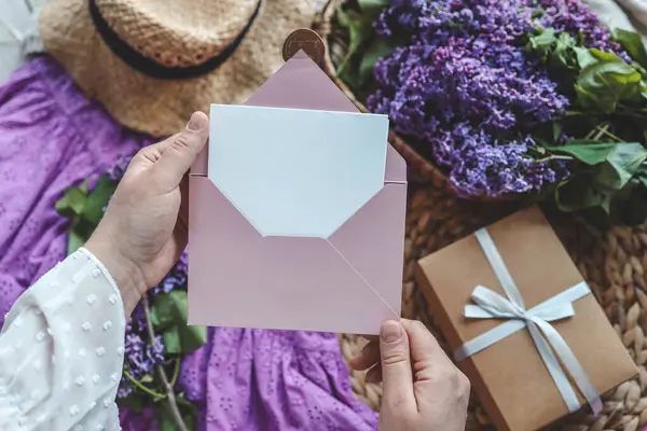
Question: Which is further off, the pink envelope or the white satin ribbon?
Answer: the white satin ribbon

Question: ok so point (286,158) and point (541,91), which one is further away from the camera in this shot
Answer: point (541,91)

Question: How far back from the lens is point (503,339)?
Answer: roughly 0.993 m

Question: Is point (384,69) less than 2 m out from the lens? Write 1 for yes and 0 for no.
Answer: 1

